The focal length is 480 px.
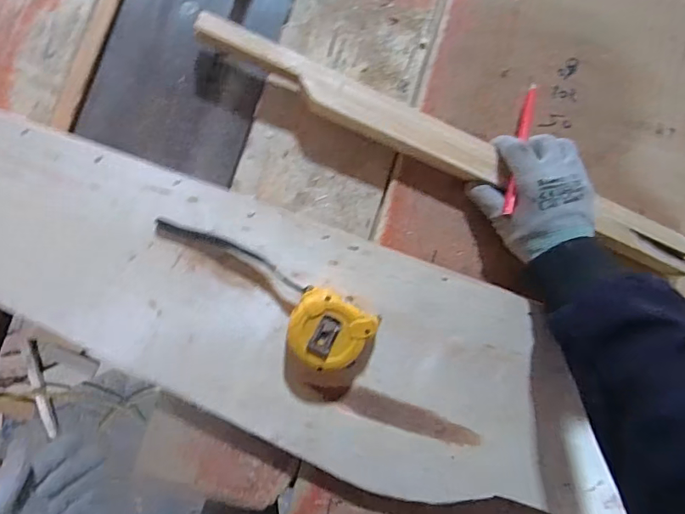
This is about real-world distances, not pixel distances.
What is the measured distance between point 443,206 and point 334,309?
16.8cm

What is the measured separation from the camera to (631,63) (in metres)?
0.515

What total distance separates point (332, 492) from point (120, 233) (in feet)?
1.034

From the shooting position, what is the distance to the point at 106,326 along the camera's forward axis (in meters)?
0.419

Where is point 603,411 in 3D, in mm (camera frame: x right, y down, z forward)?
(205, 120, 386)

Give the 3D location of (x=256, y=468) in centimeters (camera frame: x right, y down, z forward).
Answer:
(-8.2, 20.1, 46.9)

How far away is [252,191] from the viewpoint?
0.464m

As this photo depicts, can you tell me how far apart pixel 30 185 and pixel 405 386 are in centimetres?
37.4

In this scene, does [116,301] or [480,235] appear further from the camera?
[480,235]

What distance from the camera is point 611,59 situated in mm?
512

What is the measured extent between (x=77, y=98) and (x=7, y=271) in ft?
0.553

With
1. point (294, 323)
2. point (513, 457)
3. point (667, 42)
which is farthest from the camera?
point (667, 42)

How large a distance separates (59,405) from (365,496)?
3.395 ft

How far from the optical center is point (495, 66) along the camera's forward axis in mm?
495

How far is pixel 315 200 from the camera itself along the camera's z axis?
476 mm

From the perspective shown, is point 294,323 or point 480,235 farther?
point 480,235

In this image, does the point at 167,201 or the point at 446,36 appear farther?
the point at 446,36

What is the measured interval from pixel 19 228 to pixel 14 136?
78mm

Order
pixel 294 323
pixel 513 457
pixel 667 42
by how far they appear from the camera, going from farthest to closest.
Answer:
pixel 667 42 > pixel 513 457 > pixel 294 323

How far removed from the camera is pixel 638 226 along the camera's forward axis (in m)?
0.496

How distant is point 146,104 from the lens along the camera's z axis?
1.450 feet

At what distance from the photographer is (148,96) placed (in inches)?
17.44

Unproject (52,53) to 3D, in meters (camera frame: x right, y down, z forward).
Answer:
(-0.274, -0.192, 0.431)
